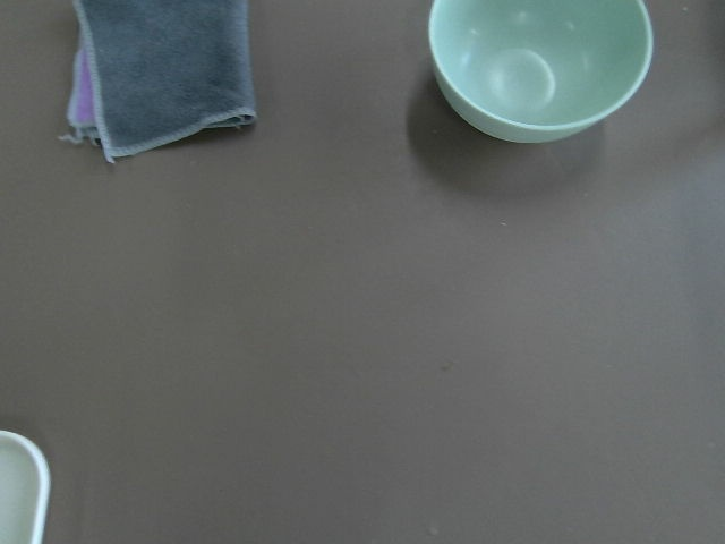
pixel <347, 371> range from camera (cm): 32.6
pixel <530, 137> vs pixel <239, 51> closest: pixel <530, 137>
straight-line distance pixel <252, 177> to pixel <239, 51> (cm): 9.5
